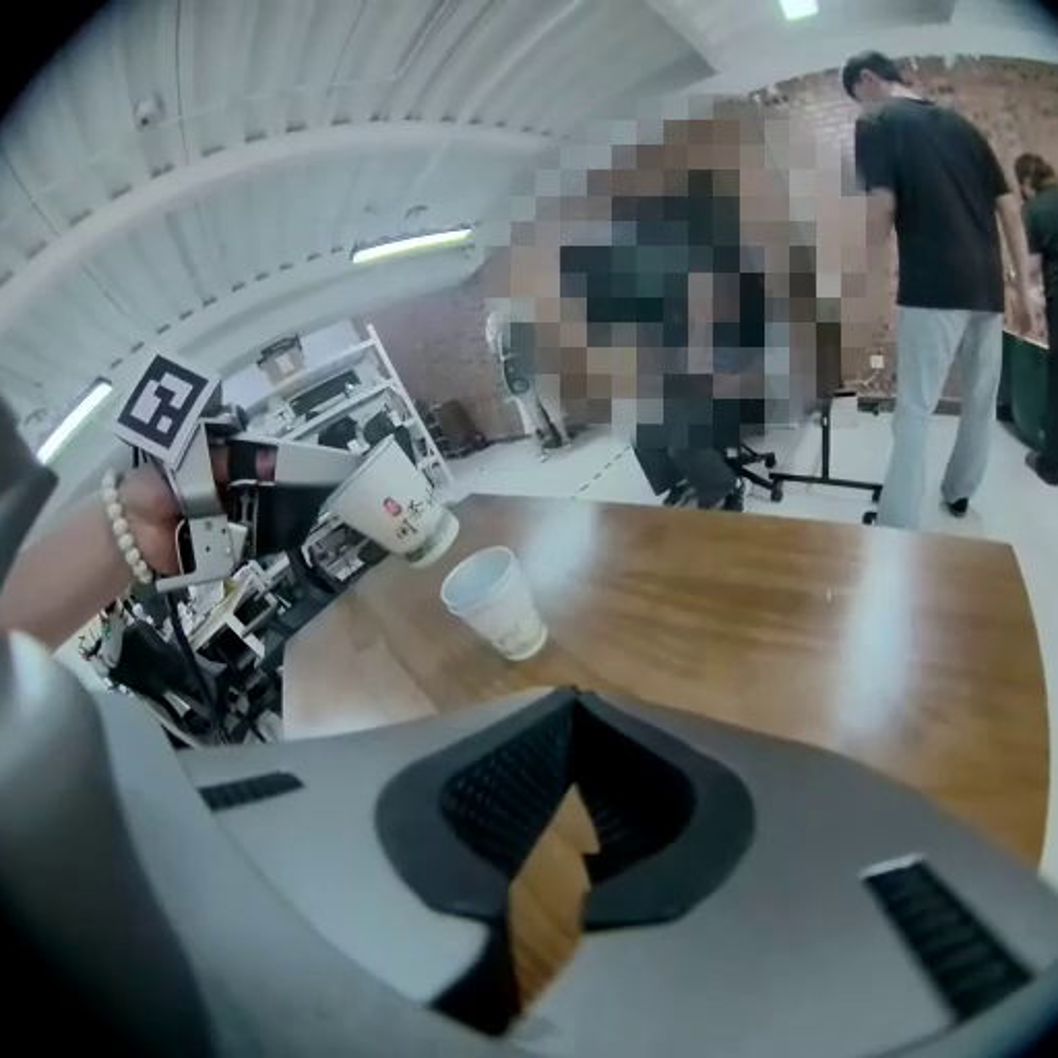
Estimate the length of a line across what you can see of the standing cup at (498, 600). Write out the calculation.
True span ~ 11.6 cm
Edges: (460, 562), (542, 643)
Apparent span = sqrt((542 - 460)**2 + (643 - 562)**2) = 115 px
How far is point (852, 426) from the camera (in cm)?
168.1
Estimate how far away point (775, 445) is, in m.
1.844
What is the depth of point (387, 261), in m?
2.473
